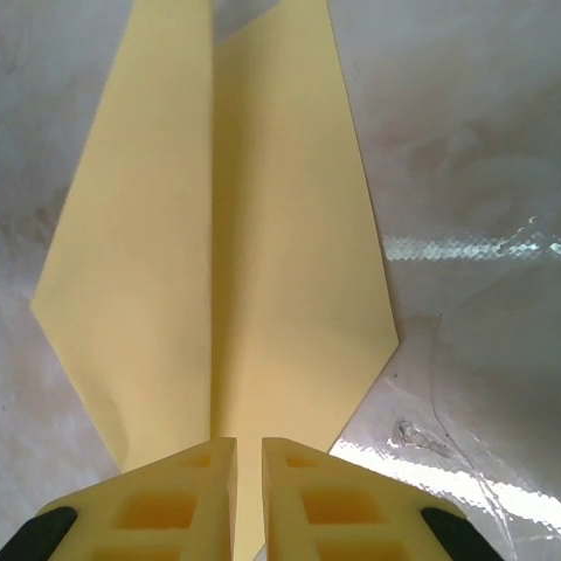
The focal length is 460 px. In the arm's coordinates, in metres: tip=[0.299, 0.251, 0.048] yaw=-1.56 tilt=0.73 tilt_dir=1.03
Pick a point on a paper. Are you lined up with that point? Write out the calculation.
Paper: at (300, 324)
Spot straight below the gripper: (340, 403)
Gap right in the picture ~ -0.012 m
Gap up in the picture ~ 0.021 m
Picture right, in the arm's axes = (cos(yaw), sin(yaw)) = (cos(-1.56), sin(-1.56)) = (0.011, -1.000)
Picture up, in the arm's axes = (-sin(yaw), cos(yaw)) = (1.000, 0.011)
Move = gap right * picture right + gap up * picture up = -0.012 * (0.011, -1.000) + 0.021 * (1.000, 0.011) = (0.021, 0.012) m
Goal = tip + move = (0.299, 0.251) + (0.021, 0.012) = (0.320, 0.263) m
Distance to move = sqrt(0.021**2 + 0.012**2) = 0.024 m
Lined up (within 0.02 m)? 0.024 >= 0.02, so no
